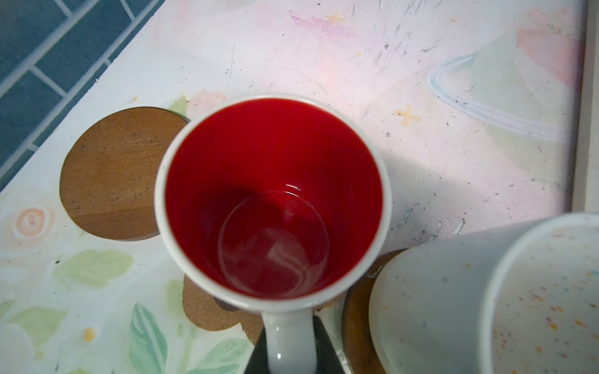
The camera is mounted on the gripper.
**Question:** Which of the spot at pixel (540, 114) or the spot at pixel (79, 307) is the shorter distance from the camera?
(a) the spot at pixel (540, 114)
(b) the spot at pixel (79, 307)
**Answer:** b

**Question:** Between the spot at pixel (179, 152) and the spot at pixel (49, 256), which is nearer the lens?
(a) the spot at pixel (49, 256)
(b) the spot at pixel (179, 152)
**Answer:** b

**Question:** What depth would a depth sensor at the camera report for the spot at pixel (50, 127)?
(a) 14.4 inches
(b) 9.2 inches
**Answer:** b

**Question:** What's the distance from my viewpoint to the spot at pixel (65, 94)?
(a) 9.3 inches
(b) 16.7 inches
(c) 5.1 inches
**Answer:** a

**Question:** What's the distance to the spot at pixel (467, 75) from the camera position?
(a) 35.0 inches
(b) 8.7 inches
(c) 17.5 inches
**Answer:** b

